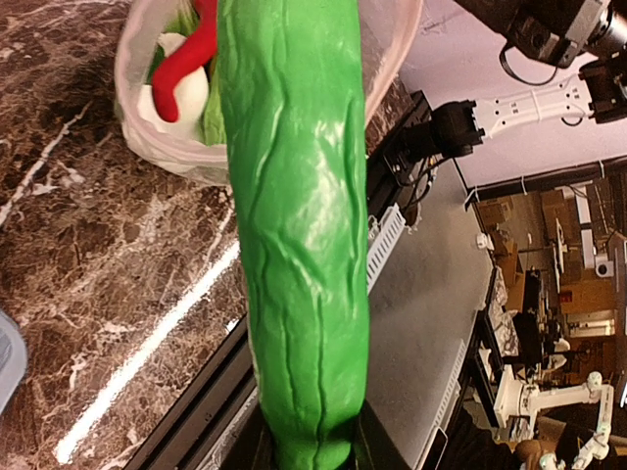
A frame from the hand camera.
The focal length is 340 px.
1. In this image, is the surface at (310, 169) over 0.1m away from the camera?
No.
